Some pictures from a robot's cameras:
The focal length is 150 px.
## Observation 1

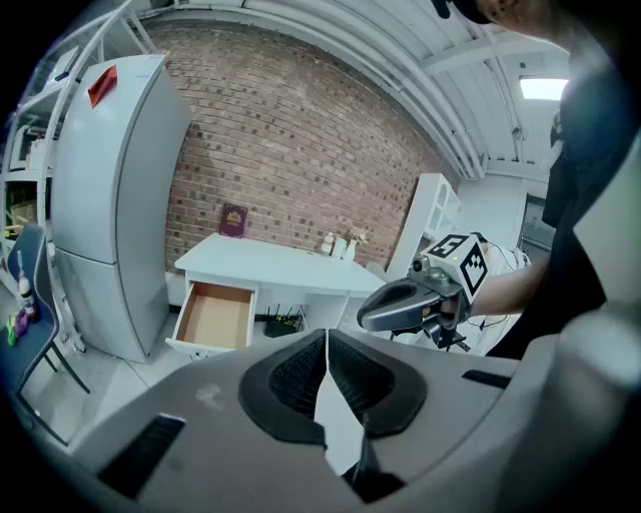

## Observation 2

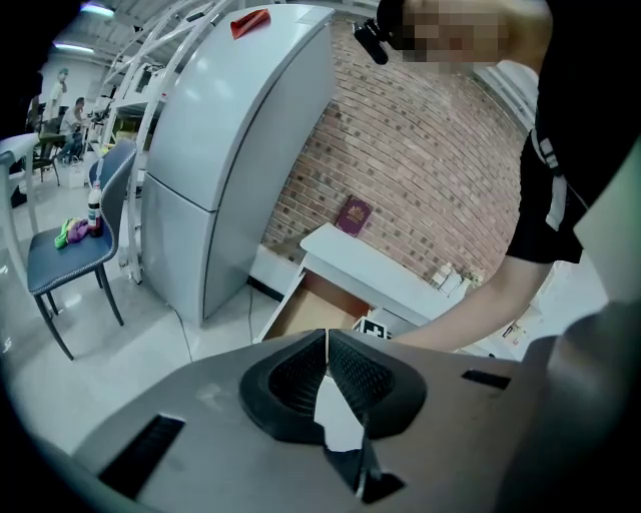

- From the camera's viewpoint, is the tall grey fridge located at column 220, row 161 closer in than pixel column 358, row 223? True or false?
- True.
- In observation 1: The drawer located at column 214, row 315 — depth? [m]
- 0.597 meters.
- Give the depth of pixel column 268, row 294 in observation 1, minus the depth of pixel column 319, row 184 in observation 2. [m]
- 0.263 meters.
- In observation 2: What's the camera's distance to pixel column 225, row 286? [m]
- 0.801 meters.
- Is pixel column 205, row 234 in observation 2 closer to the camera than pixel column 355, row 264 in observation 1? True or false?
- True.
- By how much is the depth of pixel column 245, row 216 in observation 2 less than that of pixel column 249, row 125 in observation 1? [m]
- 0.132 meters.
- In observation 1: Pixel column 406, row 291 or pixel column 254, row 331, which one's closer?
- Pixel column 406, row 291.
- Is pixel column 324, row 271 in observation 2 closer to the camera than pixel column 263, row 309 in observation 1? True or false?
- True.
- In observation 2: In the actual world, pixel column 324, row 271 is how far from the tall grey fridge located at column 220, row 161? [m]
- 0.461 meters.
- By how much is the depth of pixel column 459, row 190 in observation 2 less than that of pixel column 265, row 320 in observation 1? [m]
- 0.491 meters.
